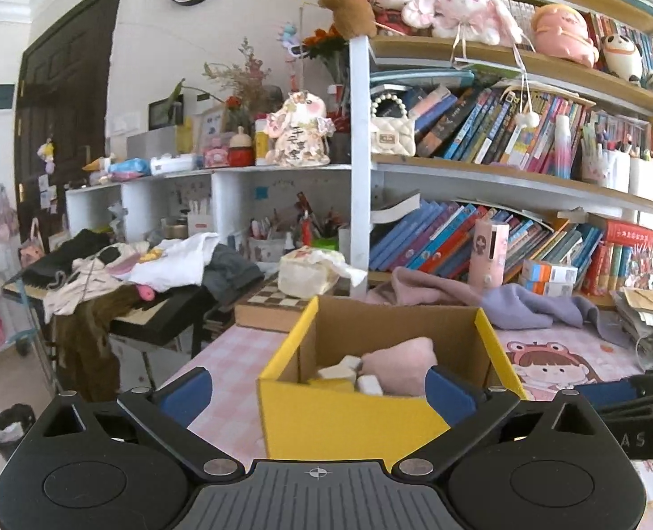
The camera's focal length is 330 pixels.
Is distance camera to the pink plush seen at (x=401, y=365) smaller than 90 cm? Yes
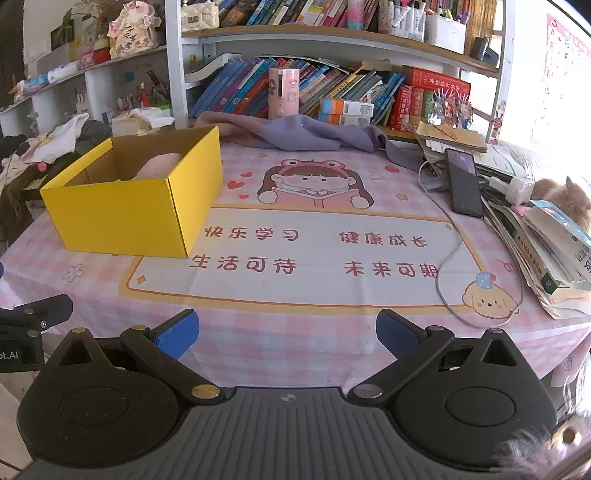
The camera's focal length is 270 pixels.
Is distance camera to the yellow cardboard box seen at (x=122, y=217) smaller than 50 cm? Yes
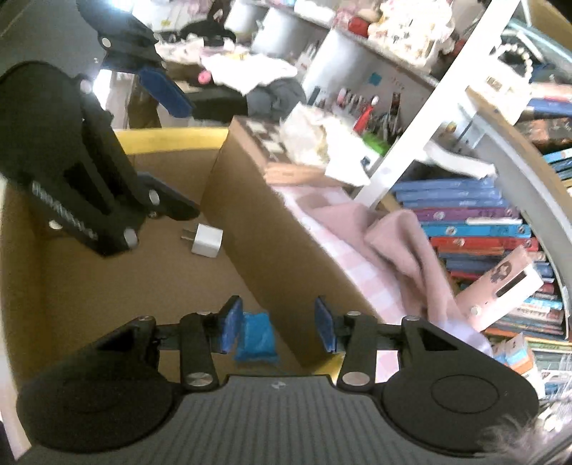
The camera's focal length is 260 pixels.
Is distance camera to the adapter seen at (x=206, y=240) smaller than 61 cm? Yes
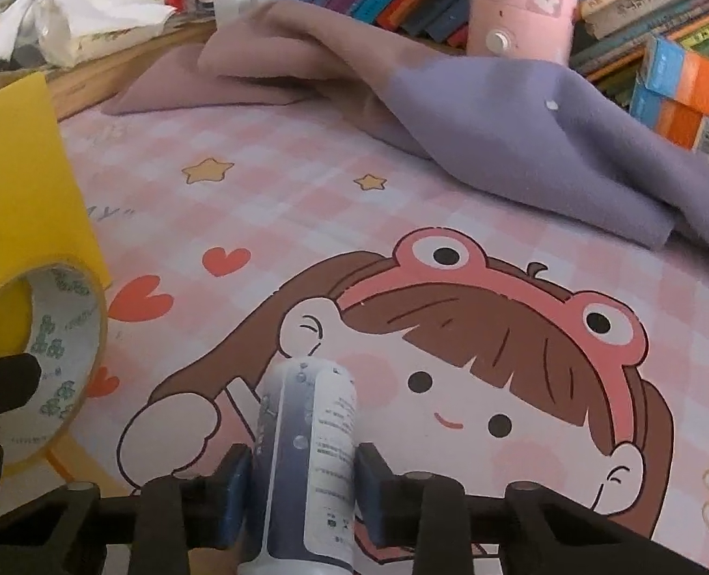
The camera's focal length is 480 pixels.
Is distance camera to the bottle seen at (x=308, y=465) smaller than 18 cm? Yes
